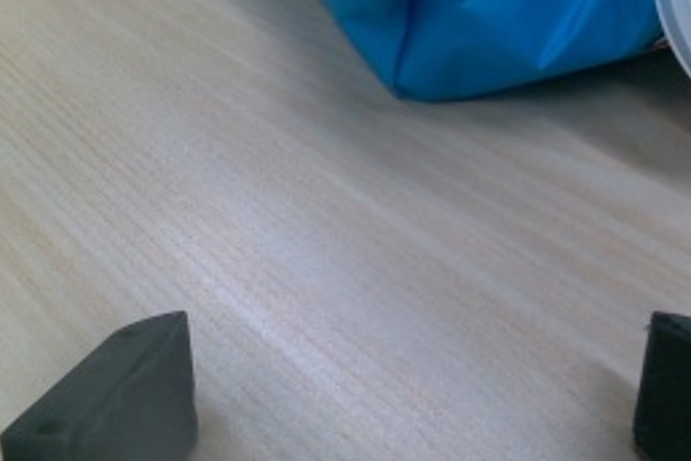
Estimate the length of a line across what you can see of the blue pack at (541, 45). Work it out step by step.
True span ≈ 6.5 cm
Opposite edges: (354, 45), (652, 45)
Apparent span = 652 - 354 = 298 px
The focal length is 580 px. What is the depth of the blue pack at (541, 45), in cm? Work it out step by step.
Depth = focal length × true span / apparent span = 580 × 6.5 / 298 = 12.7 cm
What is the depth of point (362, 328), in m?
0.113
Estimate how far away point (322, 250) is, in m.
0.122
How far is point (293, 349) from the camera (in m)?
0.111
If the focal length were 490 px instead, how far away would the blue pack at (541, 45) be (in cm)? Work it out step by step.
Depth = focal length × true span / apparent span = 490 × 6.5 / 298 = 10.7 cm
